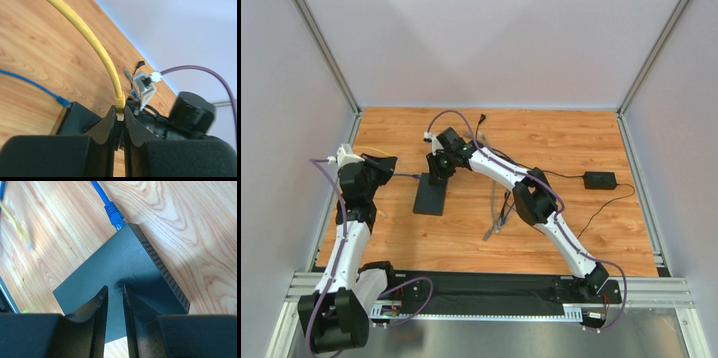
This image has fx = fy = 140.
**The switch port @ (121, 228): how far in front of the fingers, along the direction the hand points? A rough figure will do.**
About 0.04 metres.

